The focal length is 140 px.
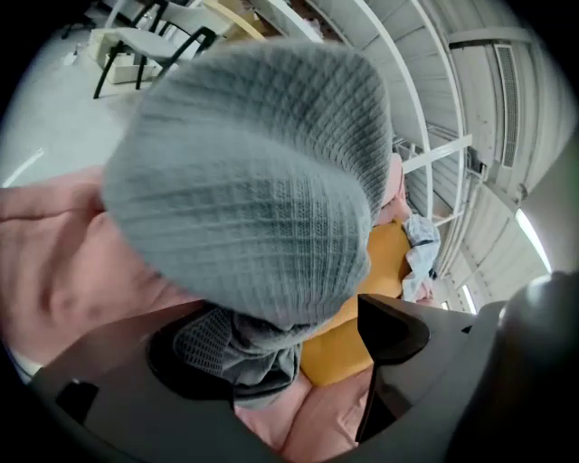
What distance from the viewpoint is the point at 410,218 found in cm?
25.3

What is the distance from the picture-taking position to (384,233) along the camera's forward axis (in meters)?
0.248

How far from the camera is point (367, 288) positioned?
0.205 meters

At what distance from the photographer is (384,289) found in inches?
8.21

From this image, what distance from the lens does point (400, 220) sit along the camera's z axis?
10.73 inches

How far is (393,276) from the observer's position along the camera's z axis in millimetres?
213

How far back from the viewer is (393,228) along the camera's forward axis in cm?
25.3
